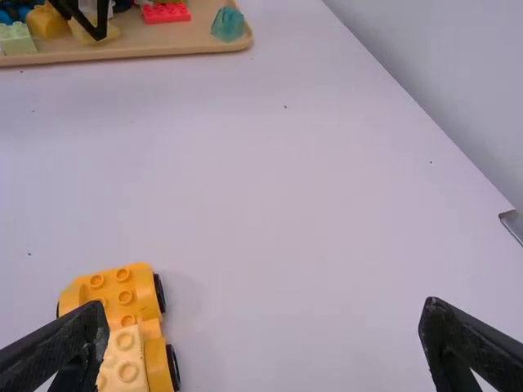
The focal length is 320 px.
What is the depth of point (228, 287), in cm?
23.8
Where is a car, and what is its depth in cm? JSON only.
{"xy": [122, 319], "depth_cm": 19.4}
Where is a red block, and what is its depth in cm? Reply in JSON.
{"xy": [167, 12], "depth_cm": 44.6}
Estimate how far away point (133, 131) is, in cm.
32.2
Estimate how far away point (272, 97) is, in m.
0.383
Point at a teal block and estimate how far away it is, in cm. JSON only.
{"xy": [228, 24], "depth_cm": 42.8}
